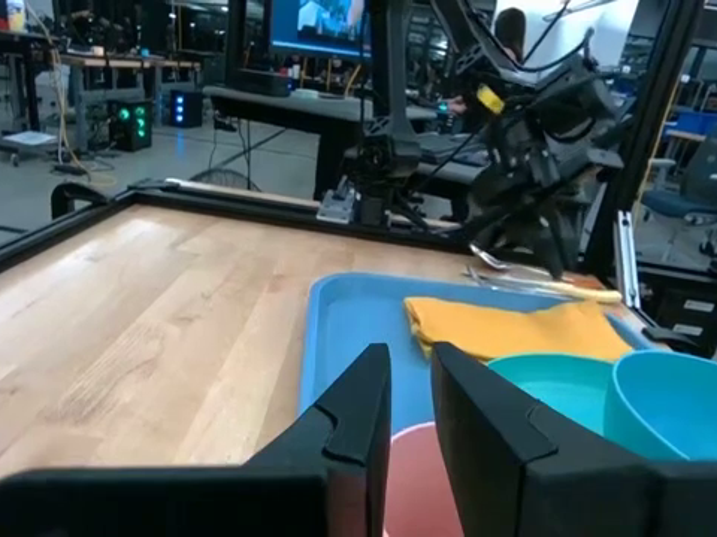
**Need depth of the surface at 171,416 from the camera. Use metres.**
0.333

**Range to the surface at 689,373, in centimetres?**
33.2

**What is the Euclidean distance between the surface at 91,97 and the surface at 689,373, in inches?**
185.2

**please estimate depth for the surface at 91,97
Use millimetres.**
4045

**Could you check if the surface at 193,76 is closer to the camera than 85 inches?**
no

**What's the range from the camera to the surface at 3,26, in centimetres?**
358.4

